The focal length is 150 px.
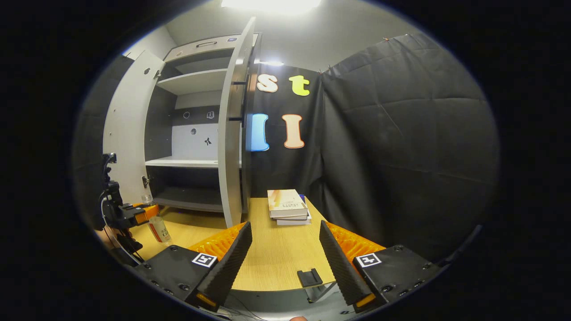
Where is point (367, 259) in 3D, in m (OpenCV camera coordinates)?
(0.054, 0.071, 0.061)

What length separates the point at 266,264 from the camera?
1.286 feet

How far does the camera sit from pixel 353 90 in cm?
79.8

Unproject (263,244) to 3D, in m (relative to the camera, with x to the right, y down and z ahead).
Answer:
(-0.094, 0.387, 0.512)

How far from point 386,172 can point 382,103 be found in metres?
0.446

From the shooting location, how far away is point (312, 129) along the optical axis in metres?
1.150

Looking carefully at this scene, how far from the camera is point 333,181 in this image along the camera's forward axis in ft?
3.427

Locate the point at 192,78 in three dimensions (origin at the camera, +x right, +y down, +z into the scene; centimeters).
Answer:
(-45.5, -47.6, 46.2)

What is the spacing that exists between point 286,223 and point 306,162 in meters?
0.630

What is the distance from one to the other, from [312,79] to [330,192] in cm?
120.1

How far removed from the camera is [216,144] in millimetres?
756

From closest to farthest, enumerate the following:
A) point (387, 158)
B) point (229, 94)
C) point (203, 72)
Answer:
point (229, 94), point (203, 72), point (387, 158)

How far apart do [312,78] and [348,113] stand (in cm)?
61.8

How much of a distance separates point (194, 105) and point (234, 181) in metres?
0.685

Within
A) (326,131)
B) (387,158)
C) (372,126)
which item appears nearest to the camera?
(387,158)

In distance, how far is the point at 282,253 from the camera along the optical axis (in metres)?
0.463

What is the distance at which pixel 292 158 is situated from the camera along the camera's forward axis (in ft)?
3.609

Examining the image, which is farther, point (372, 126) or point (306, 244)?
point (372, 126)

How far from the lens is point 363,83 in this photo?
0.701 metres

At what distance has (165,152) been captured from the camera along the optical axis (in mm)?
617

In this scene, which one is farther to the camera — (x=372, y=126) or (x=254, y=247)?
(x=372, y=126)

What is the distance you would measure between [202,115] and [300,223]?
2.917 feet

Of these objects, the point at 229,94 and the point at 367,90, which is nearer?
the point at 229,94
